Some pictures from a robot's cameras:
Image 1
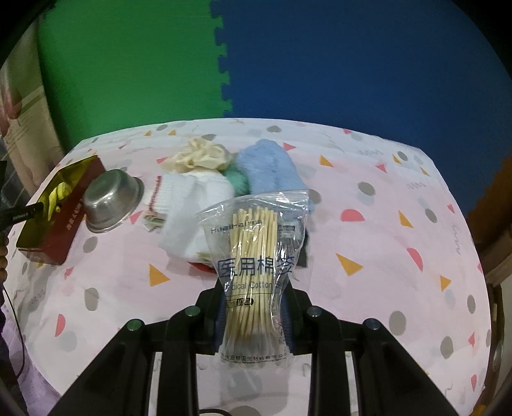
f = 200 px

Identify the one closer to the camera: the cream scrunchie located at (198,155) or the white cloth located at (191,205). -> the white cloth
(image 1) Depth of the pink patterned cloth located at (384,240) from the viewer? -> approximately 216 mm
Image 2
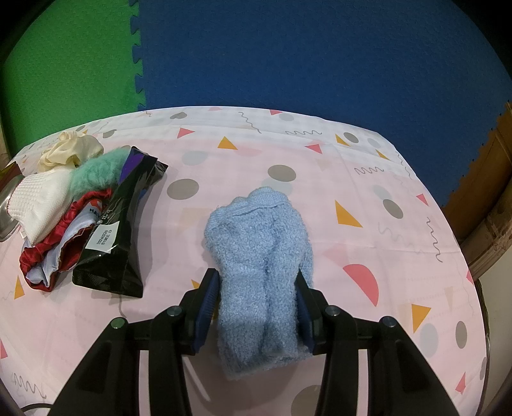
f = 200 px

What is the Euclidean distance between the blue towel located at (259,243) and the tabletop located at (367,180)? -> approximately 190 mm
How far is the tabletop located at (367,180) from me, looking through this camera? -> approximately 220 mm
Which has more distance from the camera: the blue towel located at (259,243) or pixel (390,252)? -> pixel (390,252)
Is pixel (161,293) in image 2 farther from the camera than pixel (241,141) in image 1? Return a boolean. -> false
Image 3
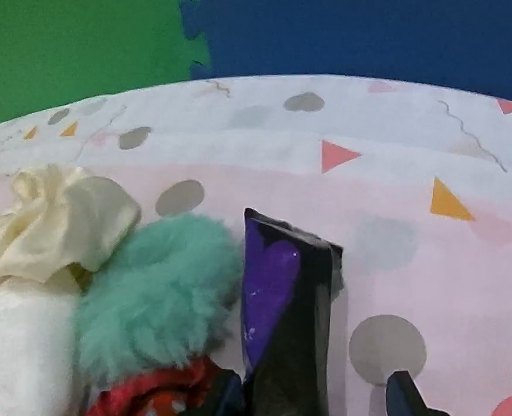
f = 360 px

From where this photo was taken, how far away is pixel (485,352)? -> approximately 114 mm
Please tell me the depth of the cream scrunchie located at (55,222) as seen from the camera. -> approximately 120 mm
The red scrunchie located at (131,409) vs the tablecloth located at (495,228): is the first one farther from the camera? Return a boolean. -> false
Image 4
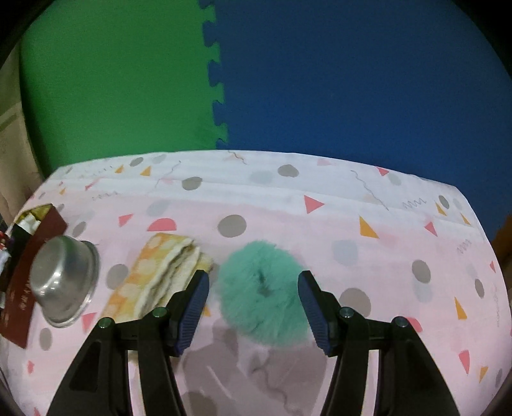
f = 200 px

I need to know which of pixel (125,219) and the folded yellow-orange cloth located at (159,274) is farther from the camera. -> pixel (125,219)
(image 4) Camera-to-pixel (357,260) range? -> approximately 173 mm
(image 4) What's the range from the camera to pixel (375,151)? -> approximately 278 mm
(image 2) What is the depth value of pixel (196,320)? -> approximately 72 mm
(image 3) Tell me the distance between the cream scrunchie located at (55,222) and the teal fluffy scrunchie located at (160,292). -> approximately 50 mm
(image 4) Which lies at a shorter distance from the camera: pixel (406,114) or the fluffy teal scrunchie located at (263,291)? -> the fluffy teal scrunchie located at (263,291)
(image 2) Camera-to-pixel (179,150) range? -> approximately 219 mm
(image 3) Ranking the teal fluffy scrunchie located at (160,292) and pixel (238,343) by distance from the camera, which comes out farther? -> pixel (238,343)
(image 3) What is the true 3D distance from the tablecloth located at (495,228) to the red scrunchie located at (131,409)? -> approximately 187 mm
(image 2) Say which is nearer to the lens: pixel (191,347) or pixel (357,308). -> pixel (191,347)
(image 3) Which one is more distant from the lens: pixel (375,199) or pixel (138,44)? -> pixel (138,44)
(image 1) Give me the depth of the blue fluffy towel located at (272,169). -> approximately 208 mm
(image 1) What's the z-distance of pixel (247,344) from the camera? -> approximately 88 mm
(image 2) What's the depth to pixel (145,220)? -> approximately 148 mm
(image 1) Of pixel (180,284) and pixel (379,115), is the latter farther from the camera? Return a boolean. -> true
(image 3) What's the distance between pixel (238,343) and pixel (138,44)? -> approximately 333 mm
